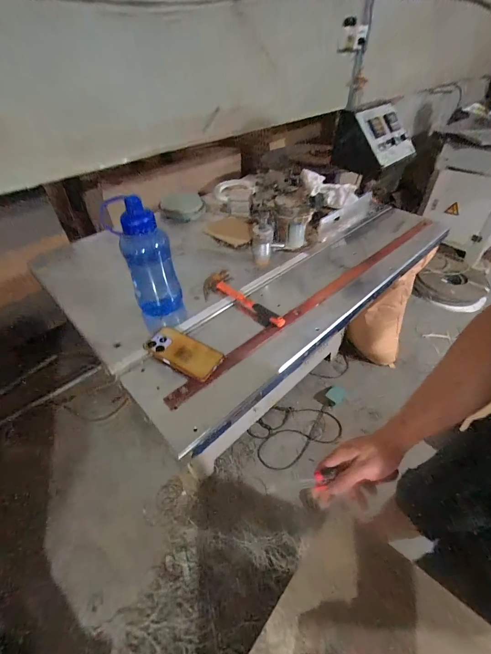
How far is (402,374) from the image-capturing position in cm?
153.8

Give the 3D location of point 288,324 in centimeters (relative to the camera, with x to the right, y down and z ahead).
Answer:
(10.1, -0.7, 69.9)

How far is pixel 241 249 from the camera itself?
0.965 m

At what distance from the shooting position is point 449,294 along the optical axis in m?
2.000

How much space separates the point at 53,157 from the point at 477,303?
244.1cm

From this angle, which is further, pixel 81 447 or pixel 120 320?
pixel 81 447

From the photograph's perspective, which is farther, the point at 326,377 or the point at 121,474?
the point at 326,377

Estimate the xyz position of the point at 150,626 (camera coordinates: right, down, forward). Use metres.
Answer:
(-0.295, 0.933, 0.922)

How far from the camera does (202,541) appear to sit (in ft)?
3.553

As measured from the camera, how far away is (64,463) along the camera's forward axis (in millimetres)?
1143

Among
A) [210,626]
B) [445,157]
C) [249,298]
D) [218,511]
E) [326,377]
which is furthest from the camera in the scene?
[445,157]

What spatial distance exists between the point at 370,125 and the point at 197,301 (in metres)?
0.933

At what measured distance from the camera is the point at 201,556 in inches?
41.38

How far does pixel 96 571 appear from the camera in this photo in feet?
3.410

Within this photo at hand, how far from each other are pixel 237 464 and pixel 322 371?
0.640m

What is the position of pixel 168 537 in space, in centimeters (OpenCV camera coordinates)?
(-29.6, 80.7, 113.3)

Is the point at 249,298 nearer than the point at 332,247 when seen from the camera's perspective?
Yes

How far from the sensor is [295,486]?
1249mm

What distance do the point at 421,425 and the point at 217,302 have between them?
0.535 m

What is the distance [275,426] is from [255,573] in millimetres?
559

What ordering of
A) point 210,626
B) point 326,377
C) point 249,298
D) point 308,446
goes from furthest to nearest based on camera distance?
point 326,377, point 308,446, point 210,626, point 249,298

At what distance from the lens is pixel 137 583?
105.7 cm

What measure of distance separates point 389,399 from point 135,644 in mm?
1346
